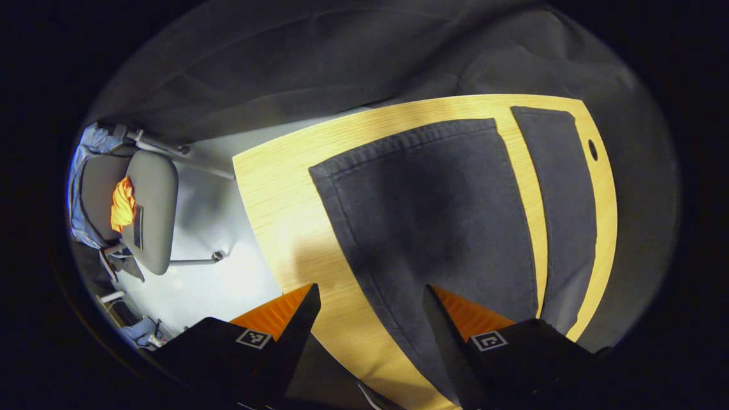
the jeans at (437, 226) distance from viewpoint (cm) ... 19.2
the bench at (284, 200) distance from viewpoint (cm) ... 18.4
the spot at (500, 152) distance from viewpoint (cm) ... 20.1
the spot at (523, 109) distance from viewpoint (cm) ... 21.3
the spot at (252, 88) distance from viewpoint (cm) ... 56.0
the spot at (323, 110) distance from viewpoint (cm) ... 90.4
